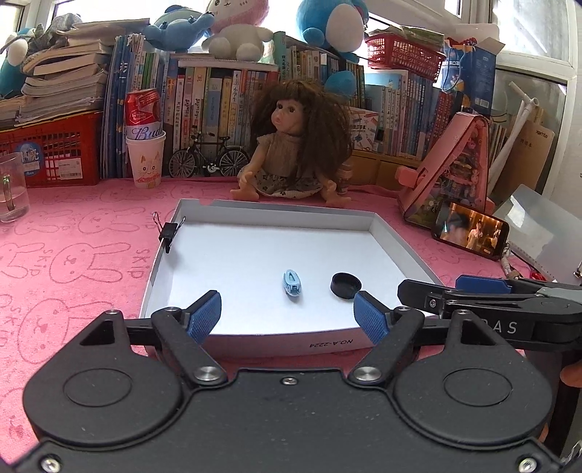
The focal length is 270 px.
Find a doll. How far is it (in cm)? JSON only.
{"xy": [300, 125], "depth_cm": 44.9}
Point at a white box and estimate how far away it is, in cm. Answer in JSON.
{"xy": [235, 248], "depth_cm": 32.8}
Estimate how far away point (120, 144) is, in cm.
44.3
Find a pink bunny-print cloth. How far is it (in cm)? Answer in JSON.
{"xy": [77, 258], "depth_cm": 24.9}
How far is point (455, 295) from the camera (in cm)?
13.4
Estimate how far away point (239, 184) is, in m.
0.44
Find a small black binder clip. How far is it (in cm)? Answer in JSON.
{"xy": [170, 229], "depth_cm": 27.6}
